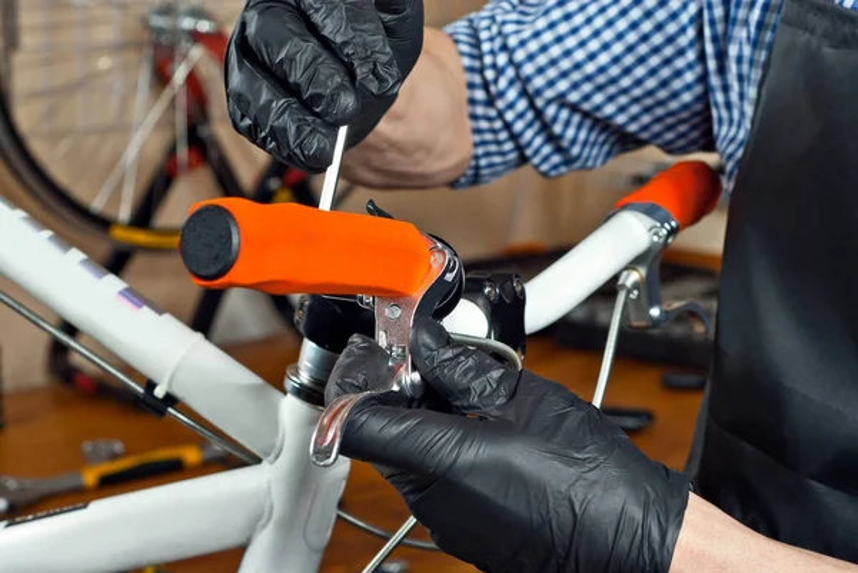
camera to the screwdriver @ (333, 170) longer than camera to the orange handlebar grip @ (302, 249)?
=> Yep.
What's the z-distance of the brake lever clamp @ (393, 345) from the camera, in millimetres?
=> ~633 mm.
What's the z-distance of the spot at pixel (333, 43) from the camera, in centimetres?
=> ~66.3 cm.
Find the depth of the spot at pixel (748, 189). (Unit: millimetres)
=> ~816 mm.
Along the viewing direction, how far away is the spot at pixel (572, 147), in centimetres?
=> ~95.9 cm.
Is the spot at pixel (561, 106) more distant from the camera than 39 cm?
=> Yep.
